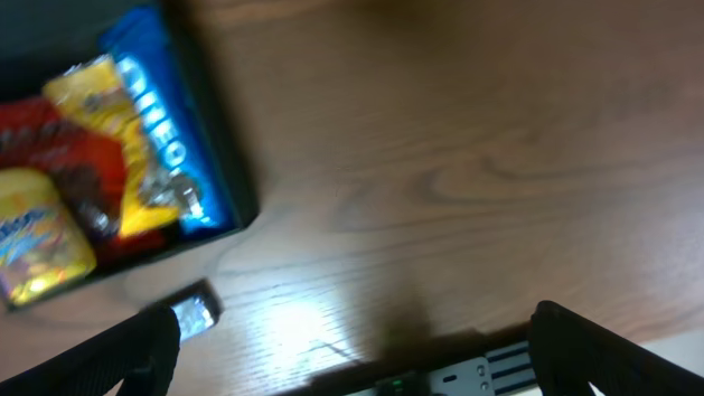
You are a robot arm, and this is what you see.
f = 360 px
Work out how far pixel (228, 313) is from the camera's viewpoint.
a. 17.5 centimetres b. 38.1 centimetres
b. 38.1 centimetres
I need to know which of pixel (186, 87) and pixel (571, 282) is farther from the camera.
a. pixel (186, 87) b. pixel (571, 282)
b. pixel (571, 282)
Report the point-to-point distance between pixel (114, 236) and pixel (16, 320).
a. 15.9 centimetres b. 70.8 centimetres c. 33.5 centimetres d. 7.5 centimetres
a. 15.9 centimetres
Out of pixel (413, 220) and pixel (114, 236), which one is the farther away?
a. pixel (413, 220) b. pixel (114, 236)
a. pixel (413, 220)
